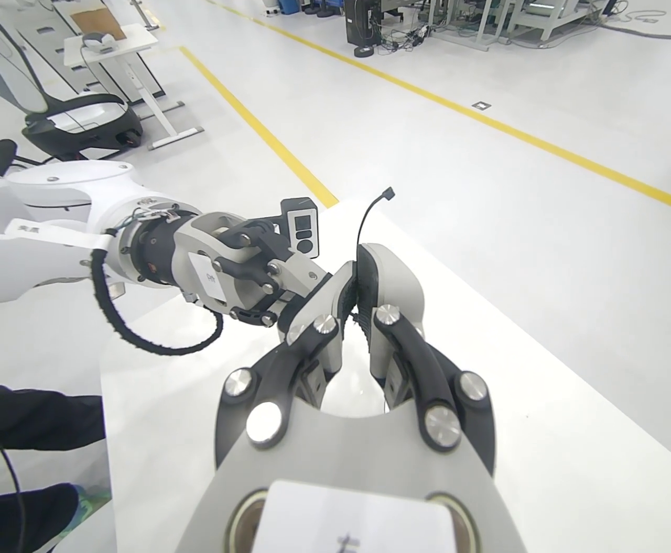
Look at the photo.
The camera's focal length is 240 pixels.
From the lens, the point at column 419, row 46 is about 290 centimetres away.
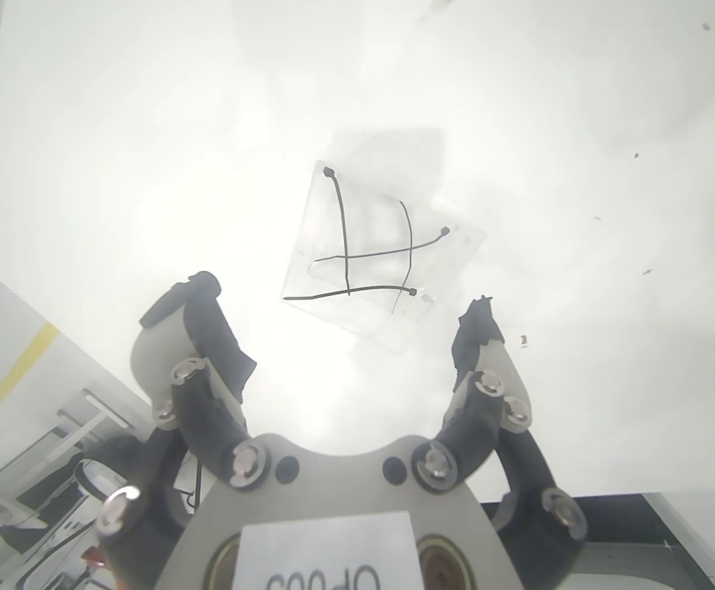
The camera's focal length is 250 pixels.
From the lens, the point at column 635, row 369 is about 18 centimetres away.
